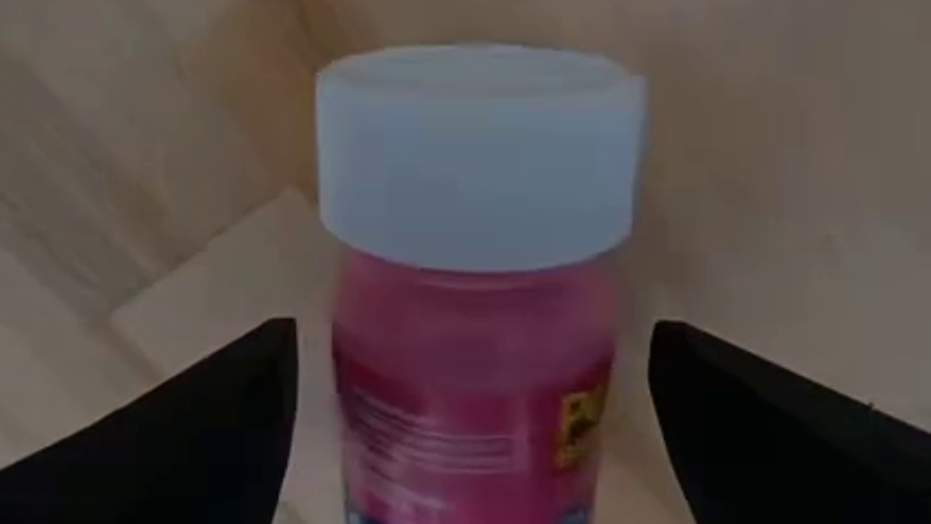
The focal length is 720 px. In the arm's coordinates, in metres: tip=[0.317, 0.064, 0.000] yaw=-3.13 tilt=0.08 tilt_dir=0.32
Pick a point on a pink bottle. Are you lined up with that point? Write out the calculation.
Pink bottle: at (476, 315)
Going straight down, the gripper lands at: (491, 357)
Offset right in the picture ≈ -0.003 m
Offset up in the picture ≈ 0.017 m
Picture right, in the arm's axes = (cos(yaw), sin(yaw)) = (cos(-3.13), sin(-3.13)) = (-1.000, -0.012)
Picture up, in the arm's axes = (-sin(yaw), cos(yaw)) = (0.012, -1.000)
Move = offset right * picture right + offset up * picture up = -0.003 * (-1.000, -0.012) + 0.017 * (0.012, -1.000) = (0.003, -0.017) m
New position = tip + move = (0.317, 0.064) + (0.003, -0.017) = (0.320, 0.047) m
Distance to move = sqrt(0.003^2 + (-0.017)^2) = 0.017 m
Lined up (within 0.02 m)? 0.017 < 0.02, so yes
